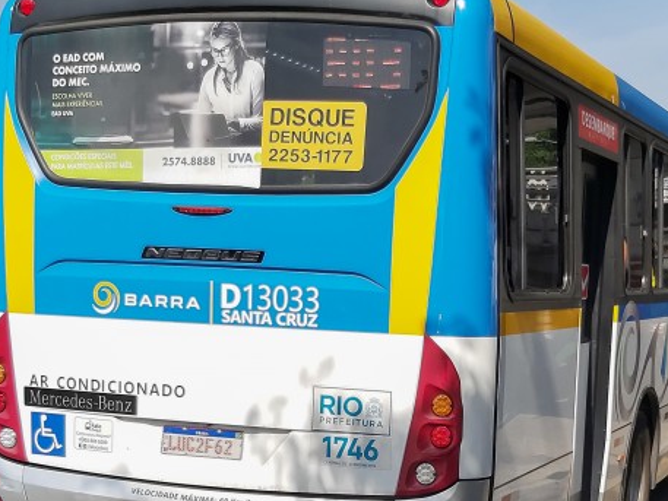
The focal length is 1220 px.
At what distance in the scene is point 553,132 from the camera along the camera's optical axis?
6.50 meters

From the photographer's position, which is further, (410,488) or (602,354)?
(602,354)

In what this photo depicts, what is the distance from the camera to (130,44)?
6131mm

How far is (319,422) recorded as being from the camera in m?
5.59

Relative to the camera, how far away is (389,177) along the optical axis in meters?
5.60

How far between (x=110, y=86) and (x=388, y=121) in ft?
4.85

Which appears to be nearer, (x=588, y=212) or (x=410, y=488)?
(x=410, y=488)

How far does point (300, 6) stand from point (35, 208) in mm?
1701

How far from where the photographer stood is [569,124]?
22.0ft

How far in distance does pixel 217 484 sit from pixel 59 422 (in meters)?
0.94

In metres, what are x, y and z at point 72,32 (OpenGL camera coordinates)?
(-1.34, 1.11, -6.31)

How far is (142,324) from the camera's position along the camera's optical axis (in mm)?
5937

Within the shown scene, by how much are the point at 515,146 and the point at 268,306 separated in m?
1.44

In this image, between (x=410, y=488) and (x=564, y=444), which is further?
(x=564, y=444)

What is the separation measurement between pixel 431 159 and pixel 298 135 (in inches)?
25.8

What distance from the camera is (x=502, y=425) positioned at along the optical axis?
5.67 m

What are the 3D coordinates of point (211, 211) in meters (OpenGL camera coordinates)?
(-0.58, 0.19, -5.84)

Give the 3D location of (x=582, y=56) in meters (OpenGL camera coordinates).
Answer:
(1.44, 1.13, -7.08)

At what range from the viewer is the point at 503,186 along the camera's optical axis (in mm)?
5736

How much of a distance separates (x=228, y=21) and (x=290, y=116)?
0.60 metres

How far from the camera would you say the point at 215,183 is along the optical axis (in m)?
5.86
